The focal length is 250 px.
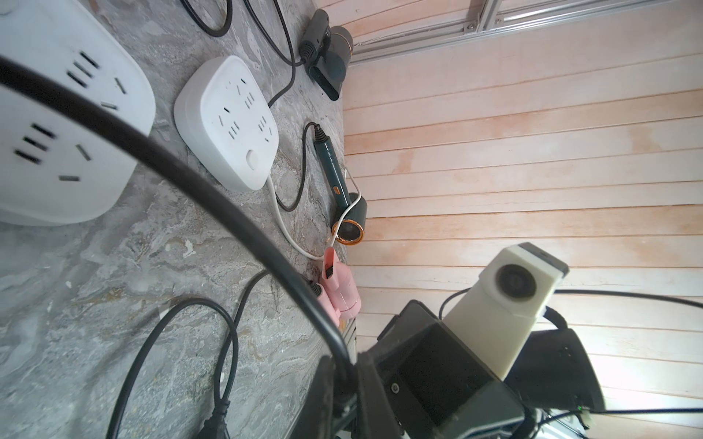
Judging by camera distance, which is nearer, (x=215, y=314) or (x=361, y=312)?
(x=215, y=314)

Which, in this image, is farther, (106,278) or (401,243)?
(401,243)

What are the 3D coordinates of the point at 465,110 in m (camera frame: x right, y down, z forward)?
(0.326, -0.290, 0.666)

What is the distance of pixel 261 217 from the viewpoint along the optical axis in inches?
12.02

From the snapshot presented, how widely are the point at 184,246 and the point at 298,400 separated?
312 millimetres

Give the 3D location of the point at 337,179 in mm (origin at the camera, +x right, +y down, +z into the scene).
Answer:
(-16, -87, 512)

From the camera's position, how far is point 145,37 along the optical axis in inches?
6.91

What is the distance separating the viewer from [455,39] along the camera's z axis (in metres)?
0.643

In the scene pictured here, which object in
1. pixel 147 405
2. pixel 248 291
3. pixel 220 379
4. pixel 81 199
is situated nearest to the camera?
pixel 81 199

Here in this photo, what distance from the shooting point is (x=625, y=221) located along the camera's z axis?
59.2 cm

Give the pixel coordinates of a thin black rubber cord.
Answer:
(191, 181)

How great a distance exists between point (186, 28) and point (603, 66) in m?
0.865

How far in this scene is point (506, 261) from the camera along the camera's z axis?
15.3cm

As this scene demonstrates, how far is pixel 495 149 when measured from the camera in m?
0.654

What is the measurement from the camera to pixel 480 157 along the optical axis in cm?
66.4

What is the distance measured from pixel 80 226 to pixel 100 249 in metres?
0.016

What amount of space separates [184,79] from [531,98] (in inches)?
30.11

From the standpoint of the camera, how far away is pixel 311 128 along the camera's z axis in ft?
1.546
